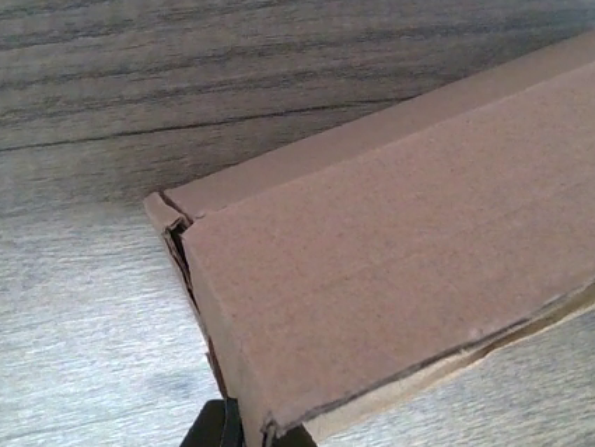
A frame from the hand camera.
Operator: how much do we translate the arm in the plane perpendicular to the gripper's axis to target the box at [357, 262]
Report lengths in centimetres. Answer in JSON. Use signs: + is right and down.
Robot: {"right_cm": 1.7, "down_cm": -3.0}
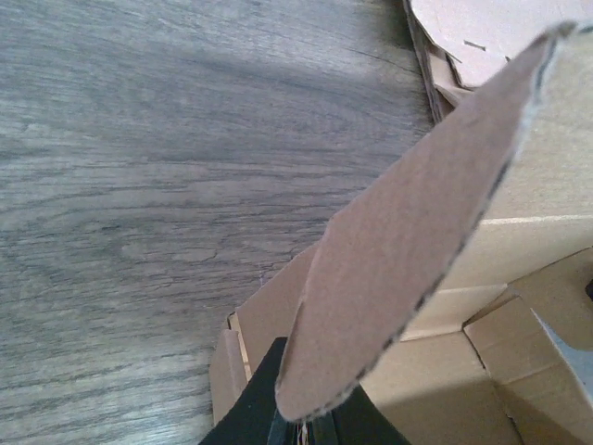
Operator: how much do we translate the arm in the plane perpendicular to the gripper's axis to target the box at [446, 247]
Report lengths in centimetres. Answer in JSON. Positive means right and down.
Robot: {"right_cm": 2.0, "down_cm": -4.7}
